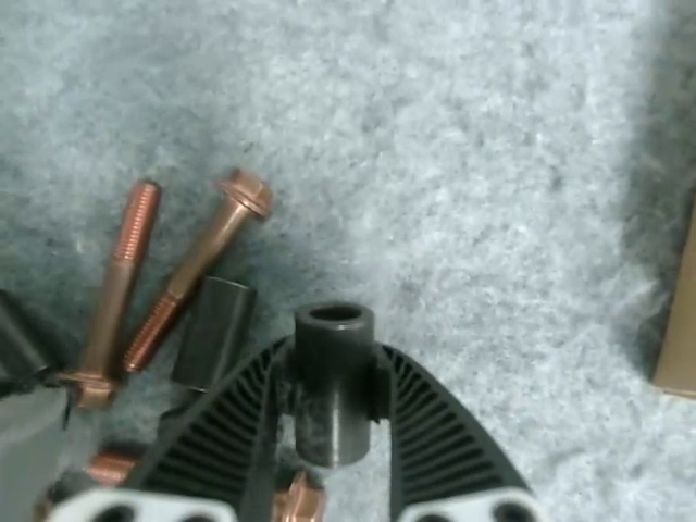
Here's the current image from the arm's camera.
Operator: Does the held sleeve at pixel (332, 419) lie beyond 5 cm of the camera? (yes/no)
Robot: yes
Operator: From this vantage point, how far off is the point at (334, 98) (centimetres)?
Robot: 17.1 cm.
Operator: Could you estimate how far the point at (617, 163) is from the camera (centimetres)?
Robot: Somewhere near 16.3 cm.
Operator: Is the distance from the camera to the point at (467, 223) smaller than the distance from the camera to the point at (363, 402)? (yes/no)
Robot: no
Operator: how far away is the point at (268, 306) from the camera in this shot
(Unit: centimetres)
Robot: That's 15.8 cm.
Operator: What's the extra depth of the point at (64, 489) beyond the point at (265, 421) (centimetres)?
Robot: Estimated 5.5 cm.
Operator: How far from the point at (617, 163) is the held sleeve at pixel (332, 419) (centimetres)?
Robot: Somewhere around 12.5 cm.
